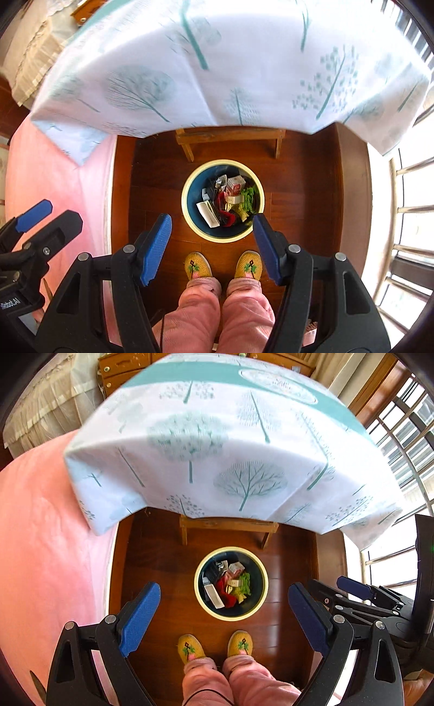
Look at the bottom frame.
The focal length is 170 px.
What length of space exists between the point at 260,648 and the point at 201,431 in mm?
882

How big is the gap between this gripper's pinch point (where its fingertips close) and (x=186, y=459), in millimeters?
141

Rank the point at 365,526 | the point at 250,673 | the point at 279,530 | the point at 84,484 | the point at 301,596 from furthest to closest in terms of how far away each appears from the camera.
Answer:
the point at 279,530
the point at 250,673
the point at 365,526
the point at 84,484
the point at 301,596

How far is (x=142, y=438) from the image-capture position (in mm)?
143

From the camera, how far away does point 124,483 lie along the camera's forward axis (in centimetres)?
21.4

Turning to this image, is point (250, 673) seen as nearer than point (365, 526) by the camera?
No

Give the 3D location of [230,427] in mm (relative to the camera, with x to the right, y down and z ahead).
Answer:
(8, -127, 160)

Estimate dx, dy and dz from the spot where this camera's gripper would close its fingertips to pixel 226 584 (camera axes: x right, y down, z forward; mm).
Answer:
(10, 138, 496)

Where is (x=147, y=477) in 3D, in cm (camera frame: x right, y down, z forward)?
(-10.5, -8.4, 20.3)

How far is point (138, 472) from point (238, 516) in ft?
0.658

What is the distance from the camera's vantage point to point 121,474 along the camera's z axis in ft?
0.620

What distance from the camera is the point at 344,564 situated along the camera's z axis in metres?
0.565

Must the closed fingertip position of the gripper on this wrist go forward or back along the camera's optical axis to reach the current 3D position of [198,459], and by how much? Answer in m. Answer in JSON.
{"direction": "forward", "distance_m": 0.045}

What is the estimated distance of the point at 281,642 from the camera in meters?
0.715

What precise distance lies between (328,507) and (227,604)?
489 mm

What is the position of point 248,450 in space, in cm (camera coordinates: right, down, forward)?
(2.7, -9.6, 16.3)

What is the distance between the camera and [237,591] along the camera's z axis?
63.7cm

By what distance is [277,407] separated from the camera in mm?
198

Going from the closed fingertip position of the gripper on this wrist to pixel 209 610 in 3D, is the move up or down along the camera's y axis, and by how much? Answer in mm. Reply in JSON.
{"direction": "down", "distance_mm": 188}

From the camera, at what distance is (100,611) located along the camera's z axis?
32.8 cm

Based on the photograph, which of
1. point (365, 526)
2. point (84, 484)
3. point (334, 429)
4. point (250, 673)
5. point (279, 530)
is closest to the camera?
point (84, 484)

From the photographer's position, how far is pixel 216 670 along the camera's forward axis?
0.483 metres

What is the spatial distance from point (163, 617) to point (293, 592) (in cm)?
72.0

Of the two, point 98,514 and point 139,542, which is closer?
point 98,514

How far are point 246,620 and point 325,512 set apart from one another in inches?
24.69

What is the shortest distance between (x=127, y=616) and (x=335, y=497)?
31.0cm
